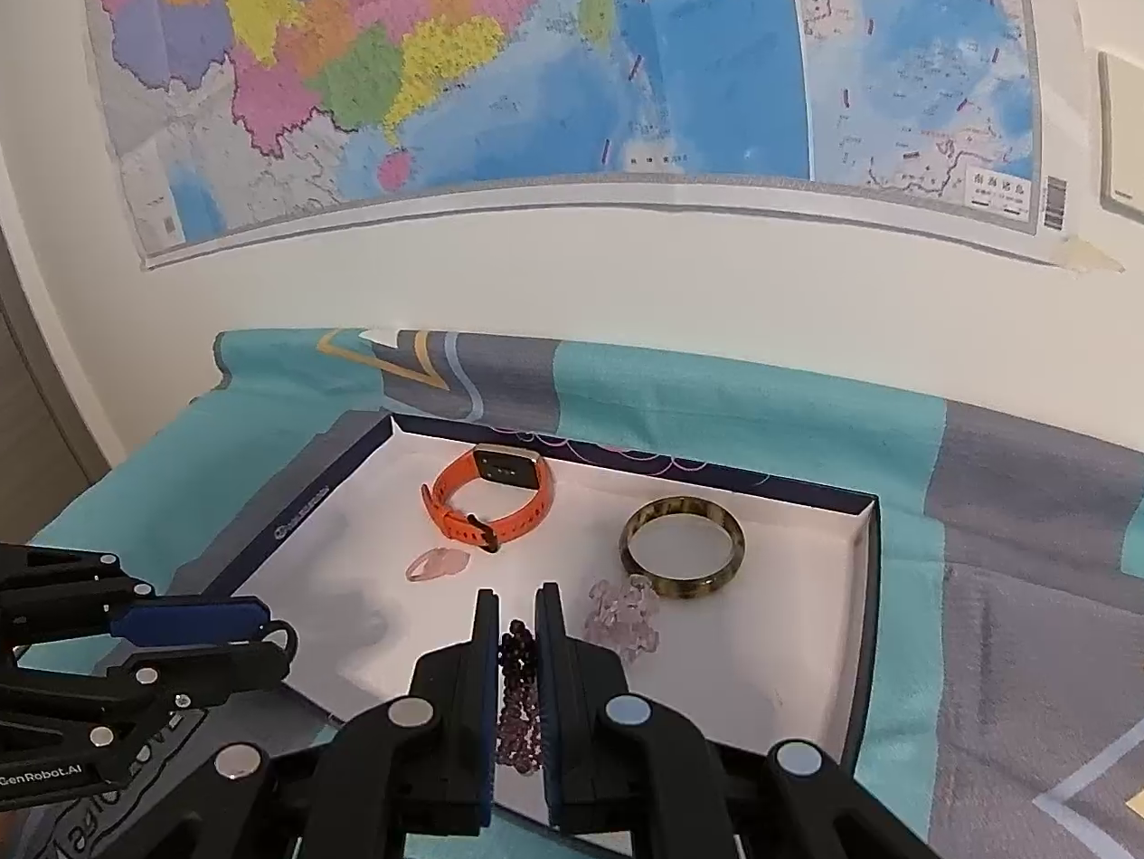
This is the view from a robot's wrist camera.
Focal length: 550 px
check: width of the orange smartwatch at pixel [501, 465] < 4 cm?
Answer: No.
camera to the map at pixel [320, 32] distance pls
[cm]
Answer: Around 29.9 cm.
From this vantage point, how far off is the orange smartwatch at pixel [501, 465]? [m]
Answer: Around 0.318 m.
